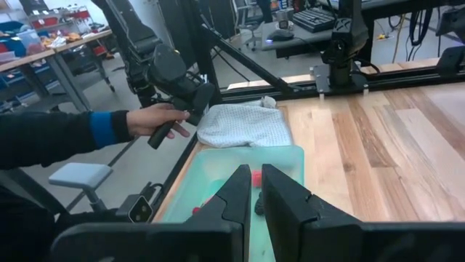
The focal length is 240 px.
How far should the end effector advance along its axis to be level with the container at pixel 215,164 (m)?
around 0.297 meters
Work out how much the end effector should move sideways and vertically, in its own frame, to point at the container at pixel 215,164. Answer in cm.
left: 4.4 centimeters, then down: 15.6 centimeters
